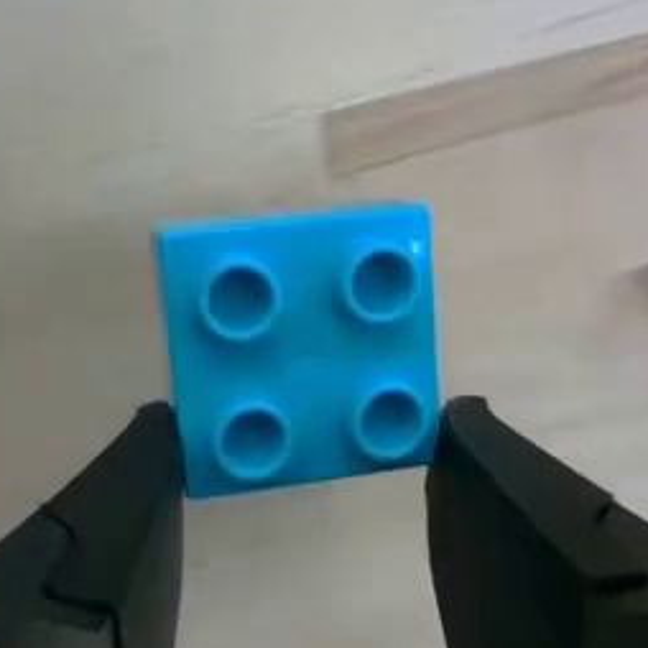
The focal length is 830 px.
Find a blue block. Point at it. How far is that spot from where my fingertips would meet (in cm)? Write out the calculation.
Where the fingertips would meet: pixel (292, 435), depth ≈ 11.0 cm
Blue block: pixel (302, 343), depth ≈ 9.4 cm
Ahead = object depth - fingertip depth = 9.4 - 11.0 = -1.6 cm
Right of the fingertips ≈ 0.0 cm
Down from the fingertips ≈ -1.3 cm
Total distance = sqrt(ahead^2 + right^2 + down^2) = sqrt((-1.6)^2 + 0.0^2 + (-1.3)^2) = 2.1 cm
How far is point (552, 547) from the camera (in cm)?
6.6
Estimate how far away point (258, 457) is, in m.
0.094
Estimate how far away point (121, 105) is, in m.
0.131
